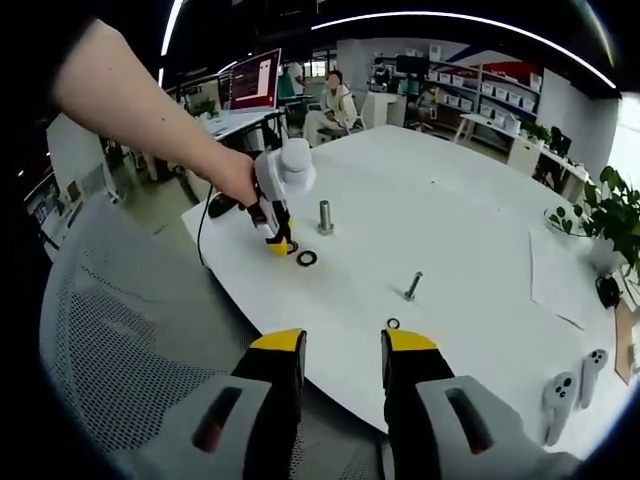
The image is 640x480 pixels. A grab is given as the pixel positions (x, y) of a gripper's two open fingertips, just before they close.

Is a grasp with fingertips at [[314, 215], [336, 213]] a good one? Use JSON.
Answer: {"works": true}

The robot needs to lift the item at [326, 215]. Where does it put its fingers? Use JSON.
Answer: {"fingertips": [[313, 214], [337, 217]]}

